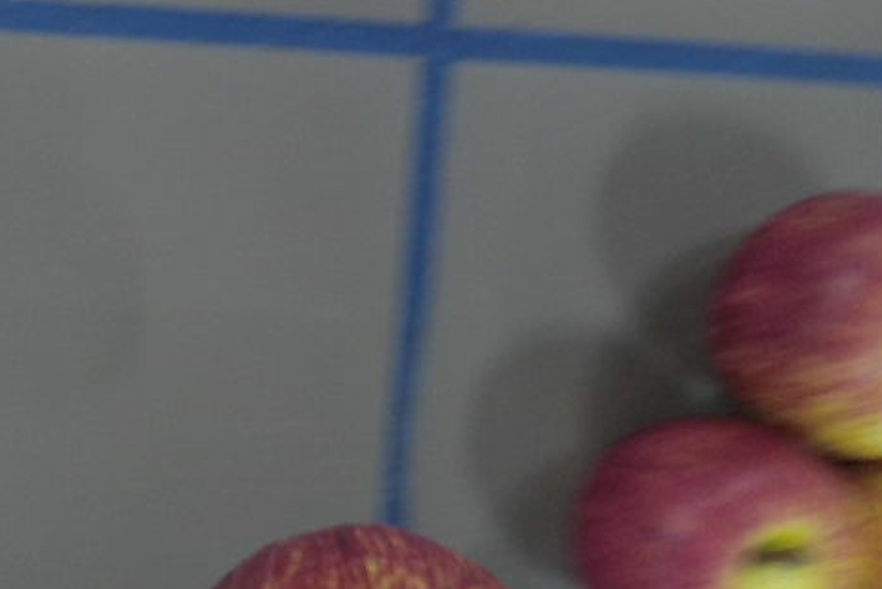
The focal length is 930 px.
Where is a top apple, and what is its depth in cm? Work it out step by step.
Pixel: (808, 313)
Opposite edges: (808, 199), (808, 441)
Size in pixels = 441 - 199 = 242 px
Actual size: about 6.2 cm
Depth = focal length * actual size / size in pixels = 930 * 6.2 / 242 = 23.8 cm
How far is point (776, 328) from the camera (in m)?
0.228
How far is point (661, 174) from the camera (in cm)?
27.5
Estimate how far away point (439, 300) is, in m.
0.269
